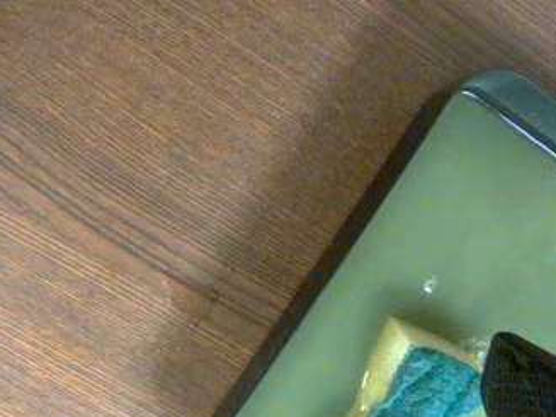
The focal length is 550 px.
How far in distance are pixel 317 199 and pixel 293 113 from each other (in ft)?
0.152

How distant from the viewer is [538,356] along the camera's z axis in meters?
0.088

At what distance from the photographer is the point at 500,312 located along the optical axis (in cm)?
31.6

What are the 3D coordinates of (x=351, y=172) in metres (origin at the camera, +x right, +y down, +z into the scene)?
(0.037, -0.019, 0.291)

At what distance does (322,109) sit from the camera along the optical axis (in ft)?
0.928

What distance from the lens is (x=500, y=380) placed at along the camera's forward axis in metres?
0.097

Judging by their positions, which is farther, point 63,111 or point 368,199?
point 368,199

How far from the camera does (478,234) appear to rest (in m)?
0.306

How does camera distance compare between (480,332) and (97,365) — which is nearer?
(97,365)

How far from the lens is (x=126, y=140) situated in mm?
267

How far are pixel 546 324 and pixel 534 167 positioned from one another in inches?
3.41

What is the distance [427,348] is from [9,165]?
22.4 cm

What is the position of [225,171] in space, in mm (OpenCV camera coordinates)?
(-27, -19, 278)

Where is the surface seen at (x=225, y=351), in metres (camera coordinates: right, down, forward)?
(-0.028, 0.074, 0.292)

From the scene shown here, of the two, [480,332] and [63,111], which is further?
[480,332]

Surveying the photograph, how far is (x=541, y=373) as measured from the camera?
0.282 ft

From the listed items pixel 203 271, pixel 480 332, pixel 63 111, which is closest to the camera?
pixel 63 111

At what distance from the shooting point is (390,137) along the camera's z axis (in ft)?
0.958

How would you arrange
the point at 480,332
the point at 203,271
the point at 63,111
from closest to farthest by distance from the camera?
the point at 63,111
the point at 203,271
the point at 480,332

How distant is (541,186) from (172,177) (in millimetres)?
195

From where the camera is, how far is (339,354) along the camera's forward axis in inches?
11.91

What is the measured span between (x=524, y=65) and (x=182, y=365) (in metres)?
0.238
